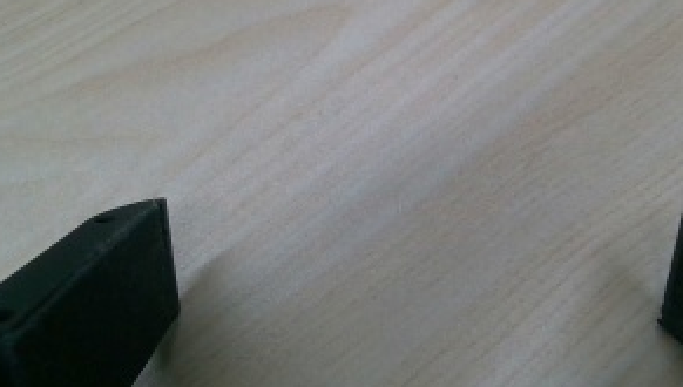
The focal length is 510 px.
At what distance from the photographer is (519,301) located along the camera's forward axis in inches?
3.79

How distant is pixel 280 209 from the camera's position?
0.108 metres

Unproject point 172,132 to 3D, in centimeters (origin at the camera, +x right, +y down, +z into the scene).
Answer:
(-3.8, -1.4, 11.8)

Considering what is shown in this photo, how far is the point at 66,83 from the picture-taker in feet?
0.412

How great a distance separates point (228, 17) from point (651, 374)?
122 mm

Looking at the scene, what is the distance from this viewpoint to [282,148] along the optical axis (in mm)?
114

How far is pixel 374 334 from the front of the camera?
3.79 inches

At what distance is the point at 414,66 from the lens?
0.120m

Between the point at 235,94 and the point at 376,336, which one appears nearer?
the point at 376,336

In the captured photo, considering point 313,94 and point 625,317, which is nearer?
point 625,317

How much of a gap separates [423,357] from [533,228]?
0.035 meters

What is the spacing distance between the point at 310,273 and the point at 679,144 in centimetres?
8.5

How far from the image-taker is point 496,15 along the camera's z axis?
0.409ft

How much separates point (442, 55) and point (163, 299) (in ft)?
0.268

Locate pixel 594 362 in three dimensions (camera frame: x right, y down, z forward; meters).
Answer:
(0.047, 0.031, 0.091)

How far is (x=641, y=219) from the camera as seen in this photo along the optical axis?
0.331ft

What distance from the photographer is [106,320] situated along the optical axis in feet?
0.234

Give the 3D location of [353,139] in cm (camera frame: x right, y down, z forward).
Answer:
(0.3, -1.2, 11.4)

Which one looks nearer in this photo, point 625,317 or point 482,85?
point 625,317

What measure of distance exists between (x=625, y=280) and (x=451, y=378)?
0.039 metres

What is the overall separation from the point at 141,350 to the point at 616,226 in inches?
3.57
